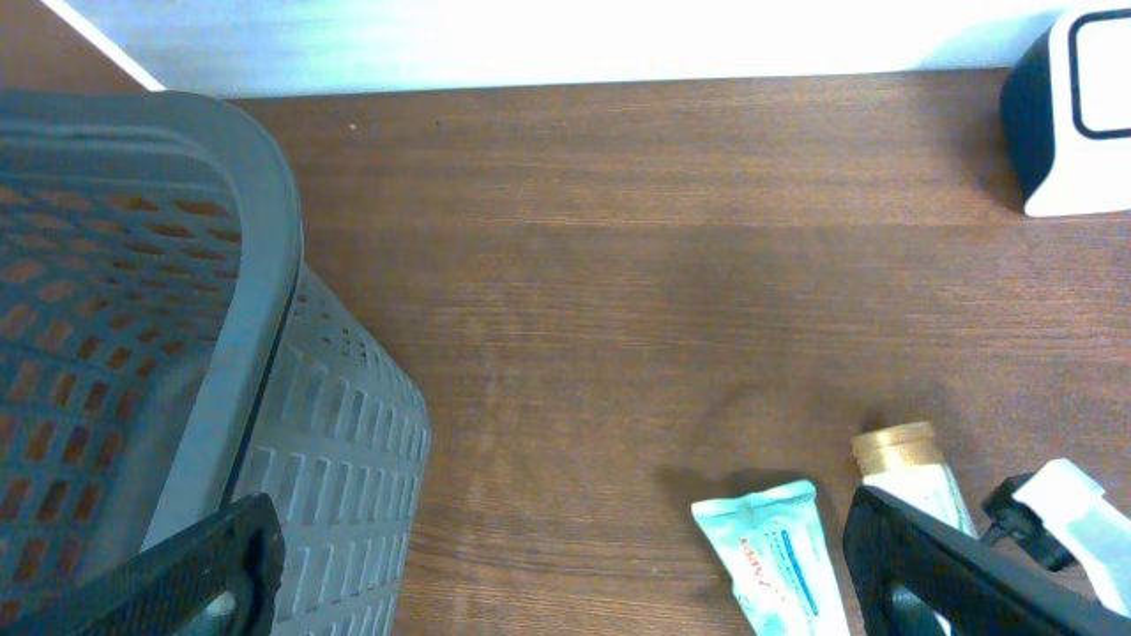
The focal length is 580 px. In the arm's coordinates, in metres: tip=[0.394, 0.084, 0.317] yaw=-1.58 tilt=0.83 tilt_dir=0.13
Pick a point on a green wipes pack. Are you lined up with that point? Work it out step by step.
Green wipes pack: pixel (760, 527)
Going straight down, the gripper lands at: (632, 534)
Offset right in the image ≈ 0.083 m
Offset up in the image ≈ 0.005 m
Image right, in the arm's axes = (cos(yaw), sin(yaw)) = (cos(-1.58), sin(-1.58)) = (-0.009, -1.000)
Image up, in the arm's axes = (-sin(yaw), cos(yaw)) = (1.000, -0.009)
Move = offset right · image right + offset up · image up = 0.083 · (-0.009, -1.000) + 0.005 · (1.000, -0.009) = (0.004, -0.083) m
New position = tip + move = (0.394, 0.084) + (0.004, -0.083) = (0.398, 0.001) m
Length of the move = √(0.004² + (-0.083)²) = 0.083 m
Lined up (within 0.02 m)? 0.083 ≥ 0.02, so no
